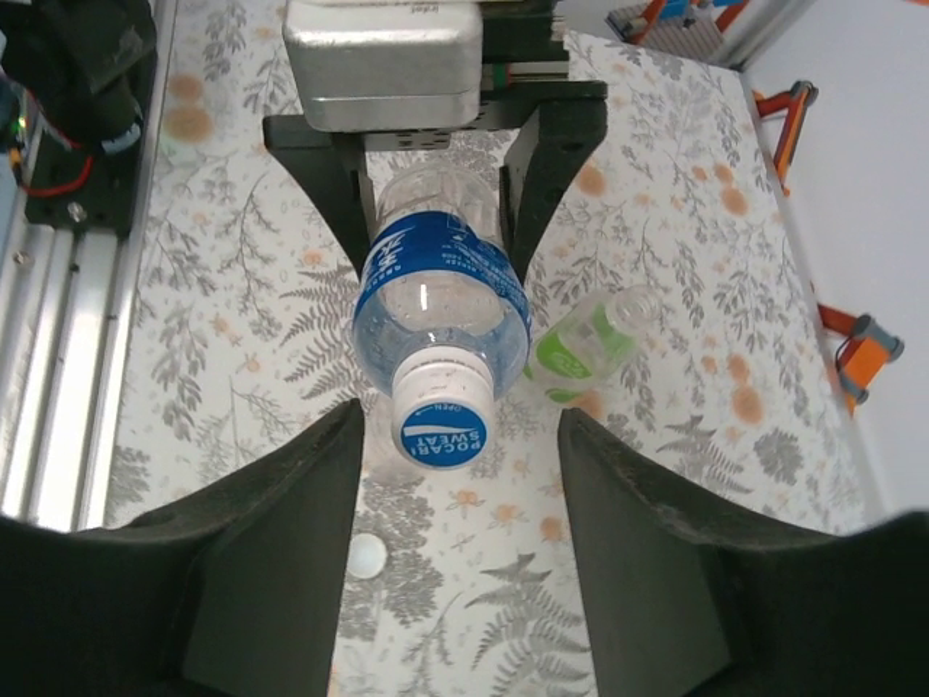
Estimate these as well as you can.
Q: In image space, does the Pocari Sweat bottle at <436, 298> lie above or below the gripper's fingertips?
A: above
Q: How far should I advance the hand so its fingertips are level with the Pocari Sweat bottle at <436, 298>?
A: roughly 4.6 cm
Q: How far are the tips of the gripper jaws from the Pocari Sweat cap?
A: roughly 1.2 cm
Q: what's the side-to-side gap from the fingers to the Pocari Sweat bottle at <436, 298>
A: left: 0.8 cm
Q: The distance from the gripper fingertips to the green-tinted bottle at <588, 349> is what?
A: roughly 28.6 cm
